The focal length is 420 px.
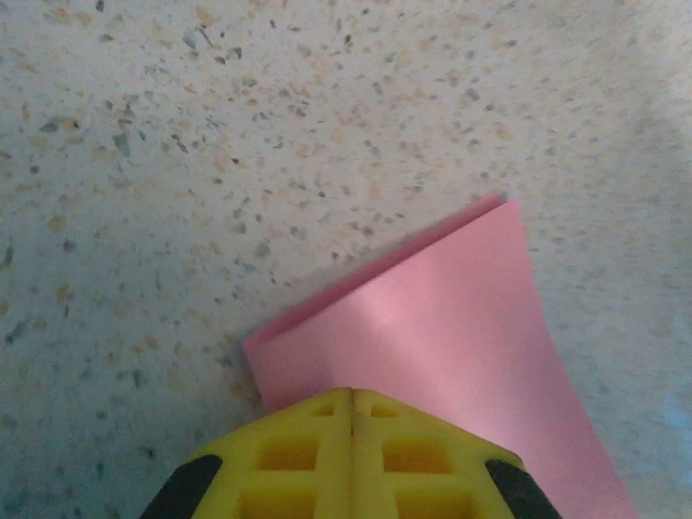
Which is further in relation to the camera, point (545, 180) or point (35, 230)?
point (545, 180)

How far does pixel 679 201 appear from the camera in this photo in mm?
194

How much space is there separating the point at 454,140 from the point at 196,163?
0.076 metres

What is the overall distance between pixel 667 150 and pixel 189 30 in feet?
0.676

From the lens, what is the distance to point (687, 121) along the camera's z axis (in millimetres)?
200

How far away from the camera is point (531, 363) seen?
0.460 feet

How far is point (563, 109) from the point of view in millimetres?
154

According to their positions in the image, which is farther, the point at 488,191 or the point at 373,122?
the point at 488,191

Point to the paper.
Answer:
(454, 335)

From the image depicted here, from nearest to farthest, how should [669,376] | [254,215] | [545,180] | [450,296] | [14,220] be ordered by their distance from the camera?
[14,220], [254,215], [450,296], [545,180], [669,376]

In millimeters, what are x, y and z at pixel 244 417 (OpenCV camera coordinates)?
(-23, 36, 94)

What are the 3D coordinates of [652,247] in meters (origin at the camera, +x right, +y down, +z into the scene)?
(0.134, -0.005, 0.181)

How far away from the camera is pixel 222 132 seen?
0.094 metres

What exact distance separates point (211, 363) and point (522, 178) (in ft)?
0.373

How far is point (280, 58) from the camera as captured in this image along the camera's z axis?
10.1 cm

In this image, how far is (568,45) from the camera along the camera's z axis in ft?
0.513

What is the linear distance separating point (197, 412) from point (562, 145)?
148 millimetres

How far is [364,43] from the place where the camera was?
0.370 feet
